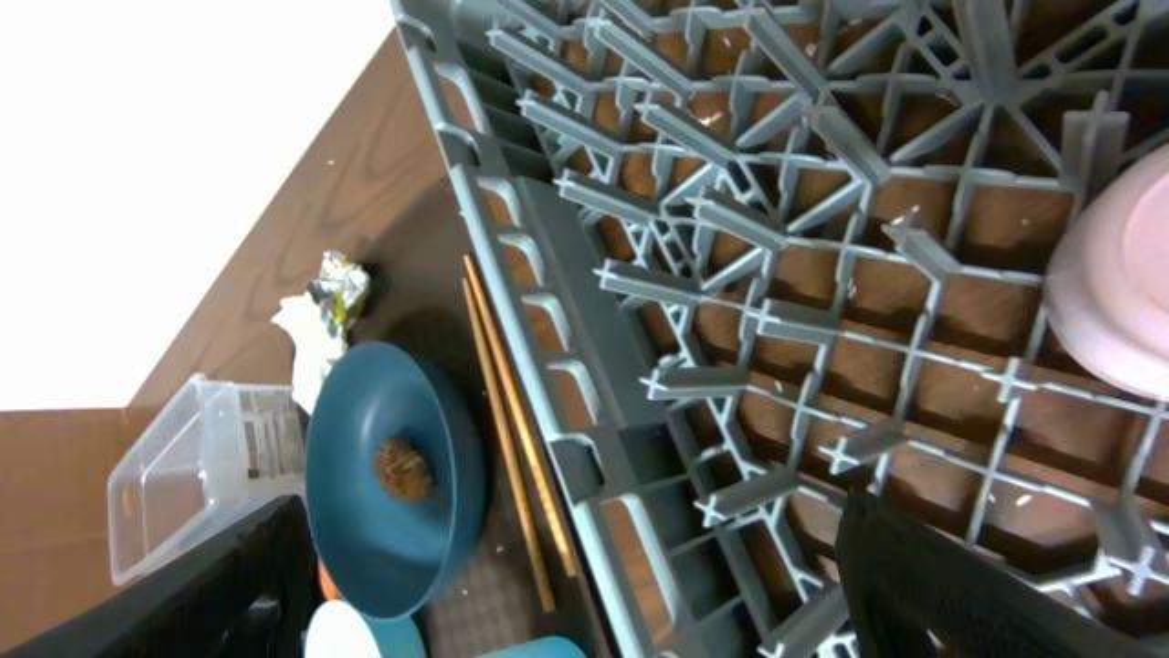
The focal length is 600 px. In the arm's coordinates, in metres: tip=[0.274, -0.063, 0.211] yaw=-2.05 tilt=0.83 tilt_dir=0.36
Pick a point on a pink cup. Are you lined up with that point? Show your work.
Pink cup: at (1116, 275)
Going straight down, the gripper lands at: (860, 450)
Error right in the image ≈ 0.073 m
Error up in the image ≈ 0.053 m
Image right, in the arm's axes = (cos(yaw), sin(yaw)) = (cos(-2.05), sin(-2.05)) = (-0.461, -0.887)
Image up, in the arm's axes = (-sin(yaw), cos(yaw)) = (0.887, -0.461)
Move = error right × image right + error up × image up = 0.073 × (-0.461, -0.887) + 0.053 × (0.887, -0.461) = (0.013, -0.089) m
Target = tip + move = (0.274, -0.063) + (0.013, -0.089) = (0.287, -0.152) m
Distance to move = √(0.013² + (-0.089)²) = 0.090 m
Lined up (within 0.02 m)? 0.090 ≥ 0.02, so no
